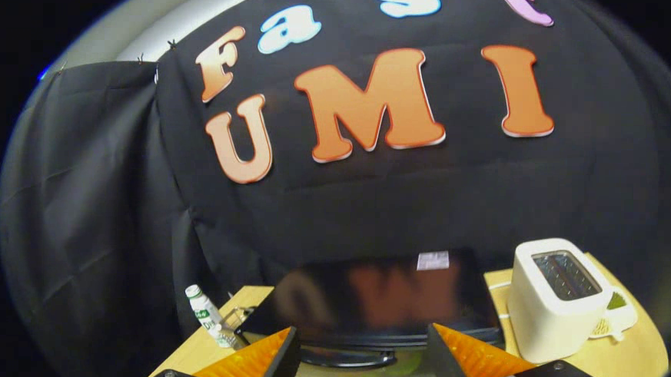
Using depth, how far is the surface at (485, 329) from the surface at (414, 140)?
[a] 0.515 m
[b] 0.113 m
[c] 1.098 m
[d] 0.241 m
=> [a]
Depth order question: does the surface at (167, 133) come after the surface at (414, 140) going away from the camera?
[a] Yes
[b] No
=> [a]
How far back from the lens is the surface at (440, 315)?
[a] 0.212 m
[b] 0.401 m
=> [a]
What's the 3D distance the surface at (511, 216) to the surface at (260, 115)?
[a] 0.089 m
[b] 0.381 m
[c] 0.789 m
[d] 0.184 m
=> [c]
